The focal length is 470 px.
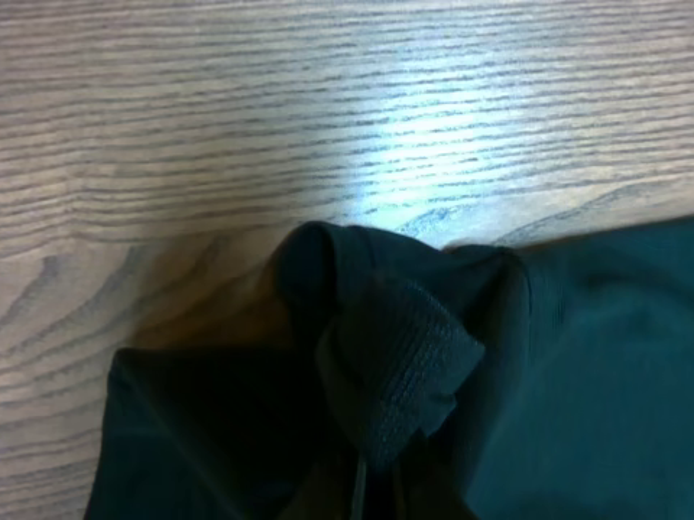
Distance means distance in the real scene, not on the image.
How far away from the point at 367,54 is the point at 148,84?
80 millimetres

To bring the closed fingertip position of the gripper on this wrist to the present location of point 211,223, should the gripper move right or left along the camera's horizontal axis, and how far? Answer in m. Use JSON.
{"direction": "left", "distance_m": 0.056}

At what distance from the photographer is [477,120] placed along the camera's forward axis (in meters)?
0.18

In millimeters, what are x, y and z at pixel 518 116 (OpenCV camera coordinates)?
(67, -56, 179)

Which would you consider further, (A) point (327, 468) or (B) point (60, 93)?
(B) point (60, 93)

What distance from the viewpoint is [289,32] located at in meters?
0.17

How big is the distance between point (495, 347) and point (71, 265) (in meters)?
0.16

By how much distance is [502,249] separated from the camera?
7.25 inches

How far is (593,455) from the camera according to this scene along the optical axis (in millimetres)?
196

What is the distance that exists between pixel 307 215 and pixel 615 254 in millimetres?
127

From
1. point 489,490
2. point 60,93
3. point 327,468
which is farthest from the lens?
point 489,490

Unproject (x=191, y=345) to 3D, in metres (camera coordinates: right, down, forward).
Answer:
(-0.059, 0.033, 0.185)

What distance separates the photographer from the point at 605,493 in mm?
199

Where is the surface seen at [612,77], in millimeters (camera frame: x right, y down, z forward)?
(105, -73, 178)

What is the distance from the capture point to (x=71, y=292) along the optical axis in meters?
0.18

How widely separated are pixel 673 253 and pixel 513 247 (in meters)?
0.07

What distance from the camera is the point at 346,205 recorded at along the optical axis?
0.593 ft

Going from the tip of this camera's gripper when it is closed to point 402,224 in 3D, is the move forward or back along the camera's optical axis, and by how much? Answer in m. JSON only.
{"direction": "forward", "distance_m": 0.087}

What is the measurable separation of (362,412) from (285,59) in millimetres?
138

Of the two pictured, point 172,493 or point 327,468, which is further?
point 172,493

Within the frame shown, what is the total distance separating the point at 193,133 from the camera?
6.93 inches

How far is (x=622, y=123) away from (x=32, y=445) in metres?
0.26

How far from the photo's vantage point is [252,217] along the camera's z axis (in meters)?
0.18

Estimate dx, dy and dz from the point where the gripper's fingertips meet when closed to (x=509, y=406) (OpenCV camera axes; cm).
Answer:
(6.1, 2.6, 9.3)

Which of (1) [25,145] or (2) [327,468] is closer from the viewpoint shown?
(2) [327,468]

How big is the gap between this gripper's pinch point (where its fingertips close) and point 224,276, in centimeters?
10.5

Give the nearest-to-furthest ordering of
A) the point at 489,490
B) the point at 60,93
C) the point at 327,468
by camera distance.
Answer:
the point at 327,468
the point at 60,93
the point at 489,490
